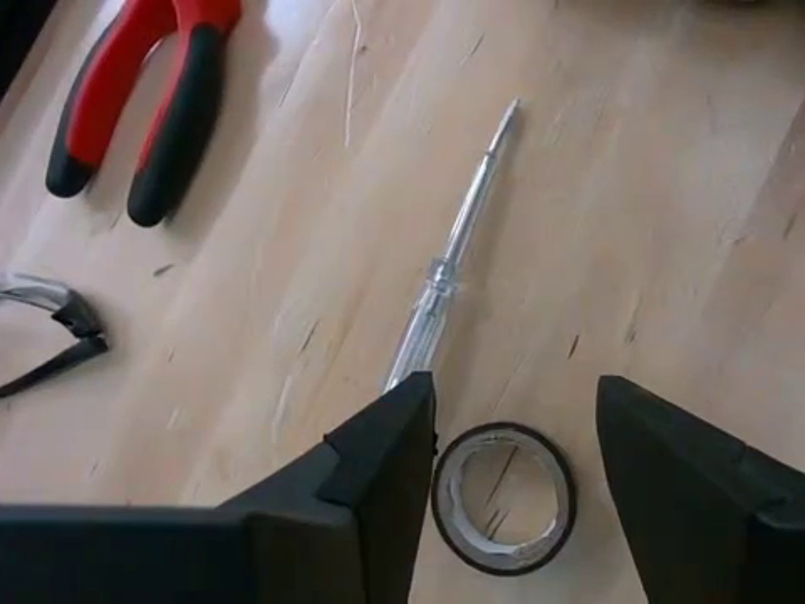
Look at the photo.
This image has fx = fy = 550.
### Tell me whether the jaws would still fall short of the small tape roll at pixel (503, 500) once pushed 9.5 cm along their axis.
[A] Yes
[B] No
[B]

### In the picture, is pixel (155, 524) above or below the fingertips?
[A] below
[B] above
[A]

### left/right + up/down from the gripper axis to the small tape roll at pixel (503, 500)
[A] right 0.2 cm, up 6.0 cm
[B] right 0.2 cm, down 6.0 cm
[B]

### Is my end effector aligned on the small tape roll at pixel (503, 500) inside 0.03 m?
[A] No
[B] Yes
[A]

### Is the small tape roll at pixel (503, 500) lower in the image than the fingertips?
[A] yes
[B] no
[A]

